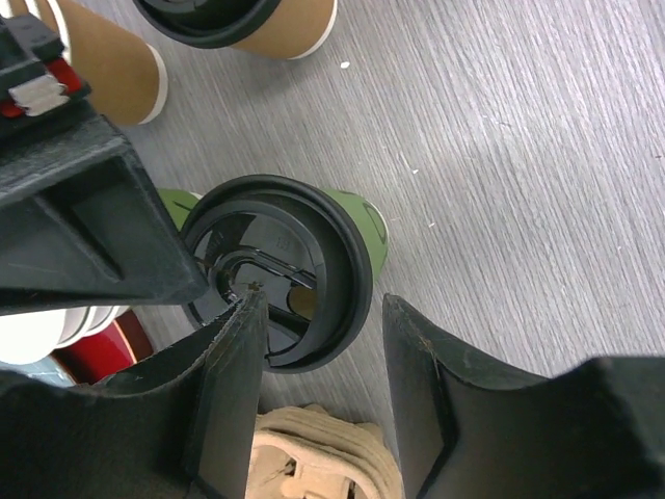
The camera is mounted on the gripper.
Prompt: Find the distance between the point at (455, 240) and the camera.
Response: It's roughly 25.3 cm from the lens.

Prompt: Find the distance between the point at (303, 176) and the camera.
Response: It's roughly 28.0 cm from the lens.

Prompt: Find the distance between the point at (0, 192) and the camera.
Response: It's roughly 9.0 cm from the lens.

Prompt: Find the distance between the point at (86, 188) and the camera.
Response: It's roughly 11.2 cm from the lens.

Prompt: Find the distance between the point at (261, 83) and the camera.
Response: It's roughly 27.8 cm from the lens.

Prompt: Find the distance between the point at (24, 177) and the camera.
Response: It's roughly 9.2 cm from the lens.

